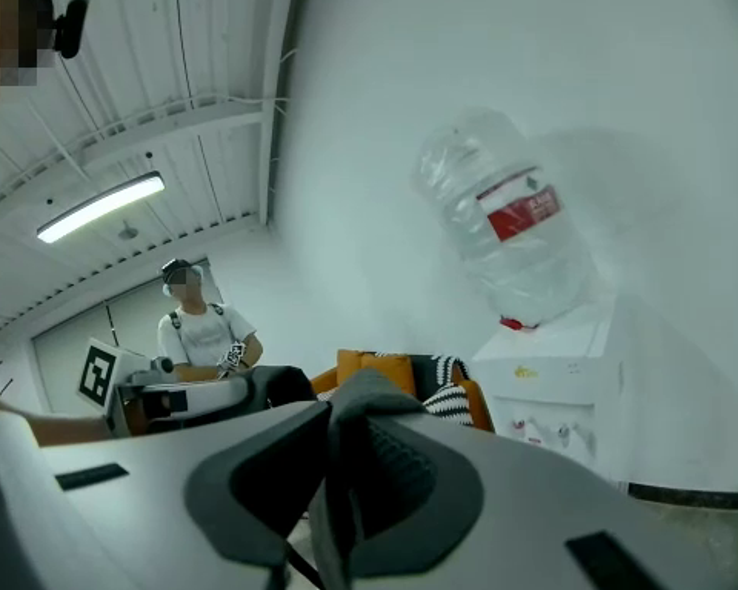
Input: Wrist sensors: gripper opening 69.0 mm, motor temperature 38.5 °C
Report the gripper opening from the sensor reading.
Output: The gripper opening is 69.0 mm.
Input: Camera distance of the dark strap located at 345,418?
Output: 0.10 metres
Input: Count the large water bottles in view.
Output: There is one large water bottle.
Input: What's the range from the camera to the spot at pixel 274,254?
Output: 2.99 metres
Input: Depth estimate for the spot at pixel 328,354, please.
Output: 2.65 metres
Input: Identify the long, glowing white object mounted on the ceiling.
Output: A ceiling light
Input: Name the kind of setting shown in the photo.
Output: An indoor room with white walls
